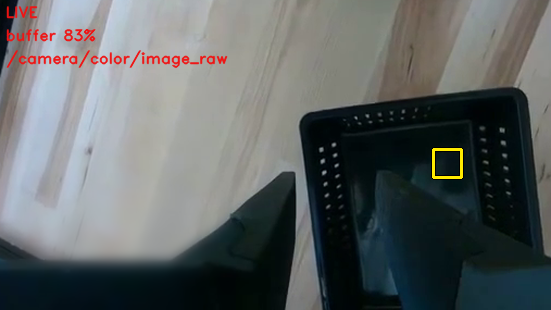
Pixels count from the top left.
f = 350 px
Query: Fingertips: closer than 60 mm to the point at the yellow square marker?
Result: No.
